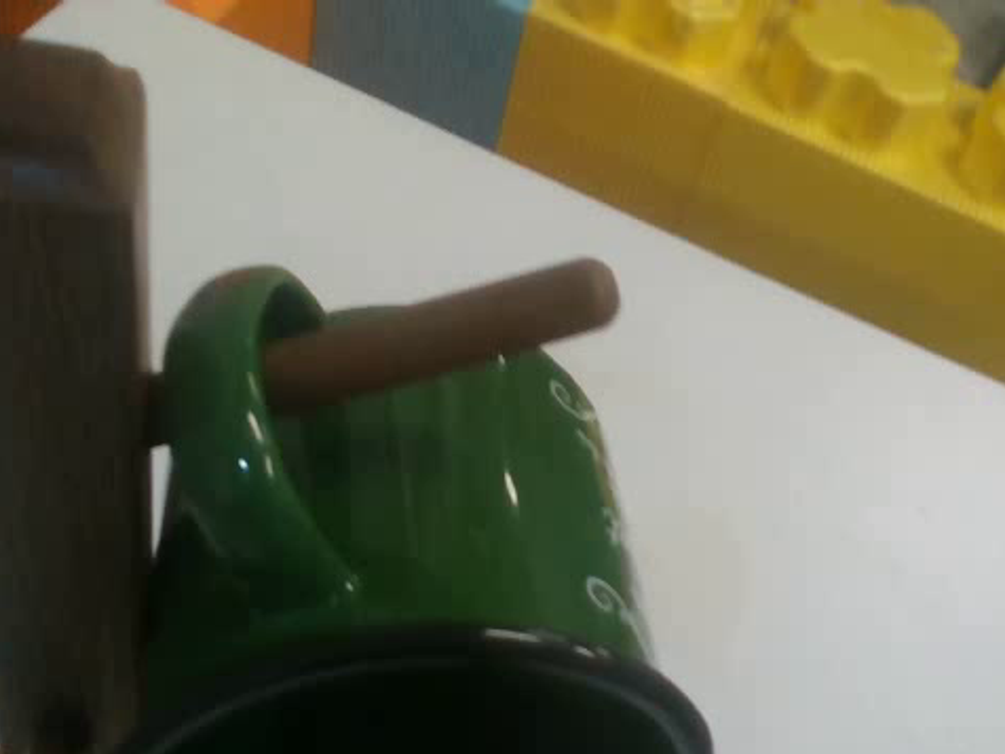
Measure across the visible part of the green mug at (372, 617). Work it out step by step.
True size ≈ 7.0 cm
Edges: (151, 585), (646, 658)
Apparent size = √((646 - 151)² + (658 - 585)²) = 500 px
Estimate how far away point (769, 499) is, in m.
0.56
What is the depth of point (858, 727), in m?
0.50
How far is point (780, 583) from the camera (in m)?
0.54
